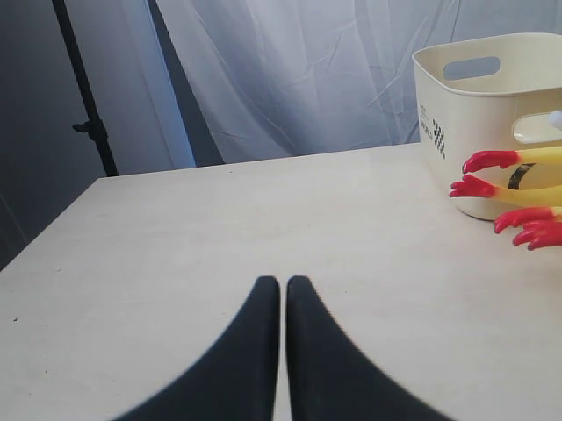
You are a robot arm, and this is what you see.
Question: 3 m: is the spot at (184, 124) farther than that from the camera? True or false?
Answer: false

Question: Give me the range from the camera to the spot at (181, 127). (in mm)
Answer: about 1098 mm

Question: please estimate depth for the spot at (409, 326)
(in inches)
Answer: about 13.9 in

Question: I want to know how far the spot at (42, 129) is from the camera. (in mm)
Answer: about 1039 mm

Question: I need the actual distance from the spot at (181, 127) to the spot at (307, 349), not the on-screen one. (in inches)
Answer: about 42.0 in

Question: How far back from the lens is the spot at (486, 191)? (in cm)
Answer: about 41.9 cm

